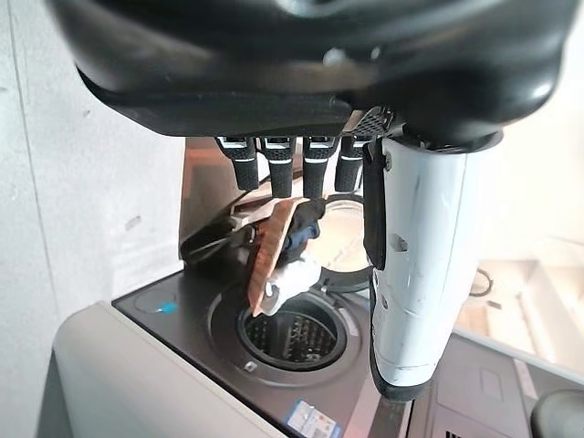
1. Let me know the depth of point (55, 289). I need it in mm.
604 mm, roughly.
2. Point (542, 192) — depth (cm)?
That's 142.7 cm.
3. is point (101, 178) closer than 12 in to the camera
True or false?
False
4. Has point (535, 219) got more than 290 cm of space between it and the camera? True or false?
False
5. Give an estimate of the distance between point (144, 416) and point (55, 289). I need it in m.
They're about 0.310 m apart.
